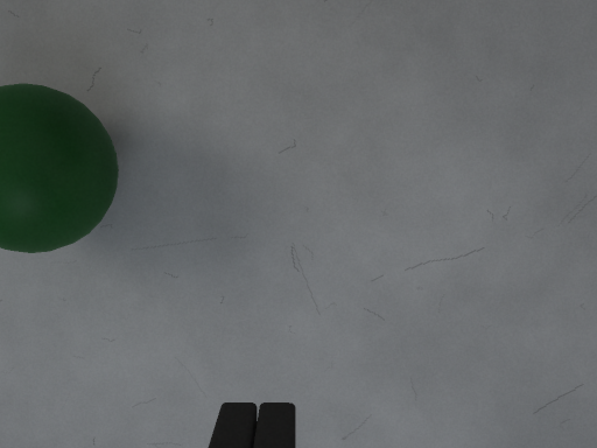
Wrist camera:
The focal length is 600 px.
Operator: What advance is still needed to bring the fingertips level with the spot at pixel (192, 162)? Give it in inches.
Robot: 3.1in forward.
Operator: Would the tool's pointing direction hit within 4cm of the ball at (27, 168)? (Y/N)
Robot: N
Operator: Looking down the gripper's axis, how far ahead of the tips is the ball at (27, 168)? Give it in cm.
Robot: 2.5cm in the pointing direction.
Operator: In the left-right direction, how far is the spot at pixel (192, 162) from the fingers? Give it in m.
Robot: 0.030m left.
